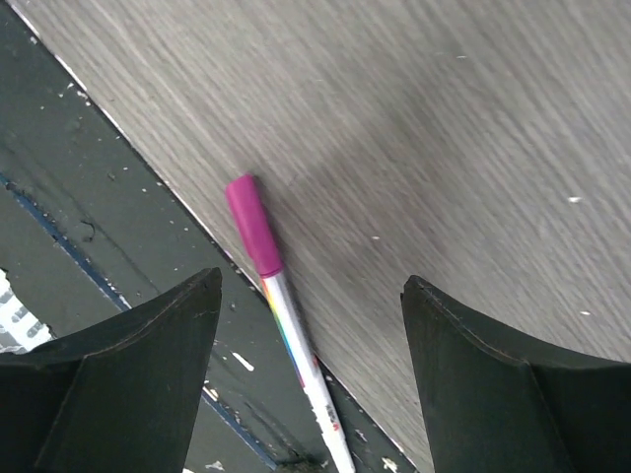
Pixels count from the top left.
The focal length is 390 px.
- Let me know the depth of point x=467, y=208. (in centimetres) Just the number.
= 15
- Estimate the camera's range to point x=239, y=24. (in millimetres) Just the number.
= 148
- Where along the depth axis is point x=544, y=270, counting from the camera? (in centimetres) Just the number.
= 16
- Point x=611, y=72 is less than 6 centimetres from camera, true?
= no
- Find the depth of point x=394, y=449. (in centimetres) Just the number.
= 19
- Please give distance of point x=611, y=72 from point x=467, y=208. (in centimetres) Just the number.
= 7
